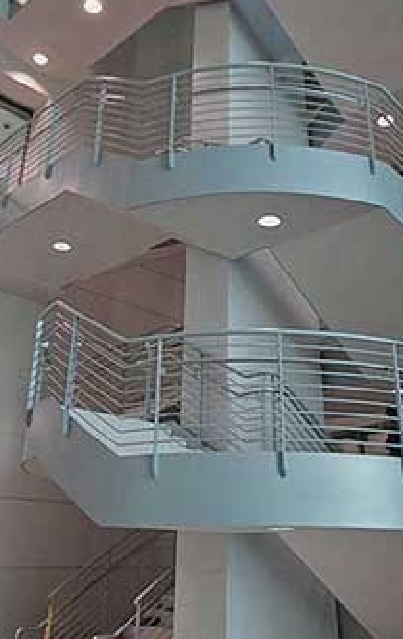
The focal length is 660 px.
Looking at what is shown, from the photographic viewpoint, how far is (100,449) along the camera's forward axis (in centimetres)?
474

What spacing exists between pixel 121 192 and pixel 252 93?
7.32ft

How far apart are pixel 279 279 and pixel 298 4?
3.15m

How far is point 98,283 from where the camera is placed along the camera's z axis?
9139mm

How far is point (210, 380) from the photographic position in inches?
228

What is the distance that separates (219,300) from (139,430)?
1.59m

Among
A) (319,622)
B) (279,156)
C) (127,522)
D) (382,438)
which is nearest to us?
(127,522)

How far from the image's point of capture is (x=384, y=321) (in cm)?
673

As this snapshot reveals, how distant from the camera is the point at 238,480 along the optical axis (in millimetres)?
4395

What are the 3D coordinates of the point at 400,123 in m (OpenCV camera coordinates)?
(2.15, -2.12, 6.92)

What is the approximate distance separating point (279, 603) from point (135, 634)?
1823 millimetres

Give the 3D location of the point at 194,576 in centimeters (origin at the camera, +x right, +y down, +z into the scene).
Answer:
(-5, 207, 565)

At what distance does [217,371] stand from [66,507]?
3817 mm

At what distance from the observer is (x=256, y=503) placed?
433 centimetres

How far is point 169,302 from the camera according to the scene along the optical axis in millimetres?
9783

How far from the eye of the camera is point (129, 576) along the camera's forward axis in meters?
9.05

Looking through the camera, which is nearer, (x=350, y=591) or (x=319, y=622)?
(x=350, y=591)

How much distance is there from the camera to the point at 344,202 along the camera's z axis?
5.45 meters

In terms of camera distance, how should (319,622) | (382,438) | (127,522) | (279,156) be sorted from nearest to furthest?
(127,522), (279,156), (319,622), (382,438)

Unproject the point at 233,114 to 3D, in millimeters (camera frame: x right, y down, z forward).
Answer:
(327, -2122, 6639)

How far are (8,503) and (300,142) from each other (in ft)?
17.8

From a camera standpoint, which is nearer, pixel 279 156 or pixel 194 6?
pixel 279 156

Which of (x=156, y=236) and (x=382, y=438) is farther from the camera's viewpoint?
(x=382, y=438)
